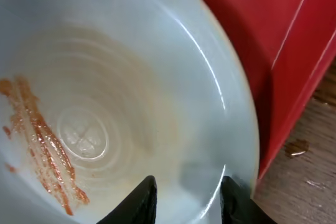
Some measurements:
am I lined up on the small drop at 296,148 to within 3 cm
Reply YES or NO.
NO
remaining TCP advance to the small drop at 296,148? Report lengths in centimeters.
I'd say 0.6 cm.
